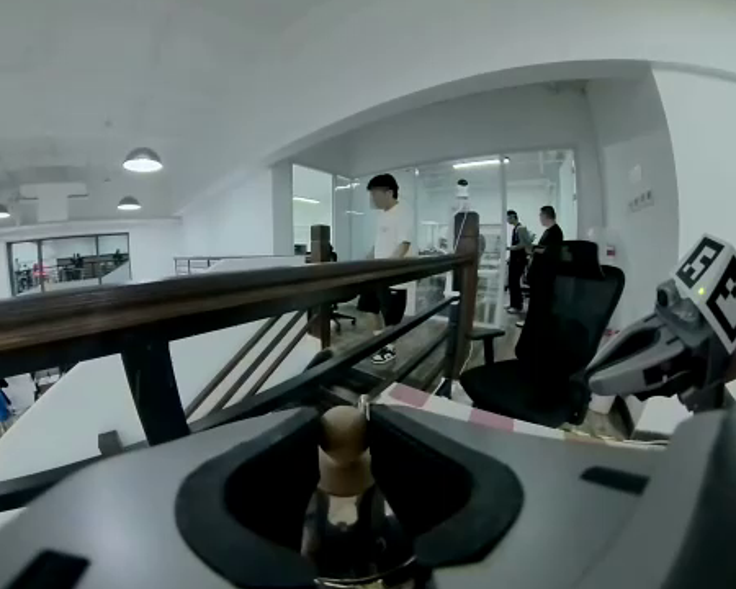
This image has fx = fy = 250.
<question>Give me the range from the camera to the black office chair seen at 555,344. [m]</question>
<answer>1.058 meters</answer>
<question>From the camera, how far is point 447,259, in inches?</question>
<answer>42.5 inches</answer>
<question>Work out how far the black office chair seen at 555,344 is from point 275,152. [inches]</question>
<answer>119.4 inches</answer>
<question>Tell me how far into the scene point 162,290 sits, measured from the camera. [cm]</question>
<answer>23.3 centimeters</answer>
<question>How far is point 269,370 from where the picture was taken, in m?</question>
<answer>2.017 meters</answer>
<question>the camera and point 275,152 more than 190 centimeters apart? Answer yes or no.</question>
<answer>yes</answer>
